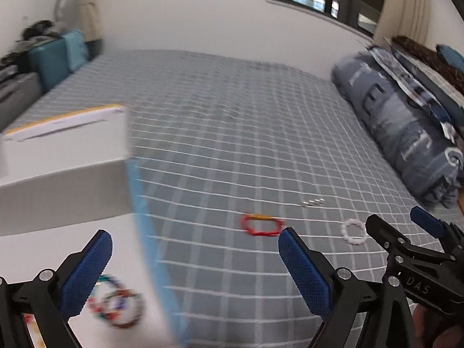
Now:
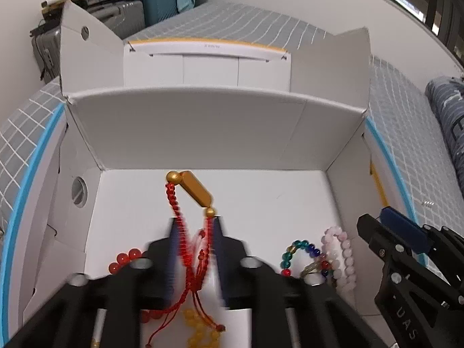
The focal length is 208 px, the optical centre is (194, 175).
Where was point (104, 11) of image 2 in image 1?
[6, 89]
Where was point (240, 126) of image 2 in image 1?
[40, 199]
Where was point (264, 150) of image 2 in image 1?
[68, 210]
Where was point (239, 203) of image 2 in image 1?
[62, 251]
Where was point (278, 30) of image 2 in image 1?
[156, 69]
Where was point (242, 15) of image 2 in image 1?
[125, 63]
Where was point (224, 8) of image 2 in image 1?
[111, 59]
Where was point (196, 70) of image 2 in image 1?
[51, 146]
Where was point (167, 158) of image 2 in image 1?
[20, 226]
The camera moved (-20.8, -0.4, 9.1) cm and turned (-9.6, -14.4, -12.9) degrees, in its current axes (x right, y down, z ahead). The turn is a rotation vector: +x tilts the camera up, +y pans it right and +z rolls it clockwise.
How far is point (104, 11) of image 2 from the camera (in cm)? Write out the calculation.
In image 1: (6, 89)
Lens distortion: too large to triangulate
Depth ≈ 54.6 cm
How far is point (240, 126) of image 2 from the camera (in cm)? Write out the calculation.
In image 1: (40, 199)
Lens distortion: too large to triangulate
Depth ≈ 20.5 cm
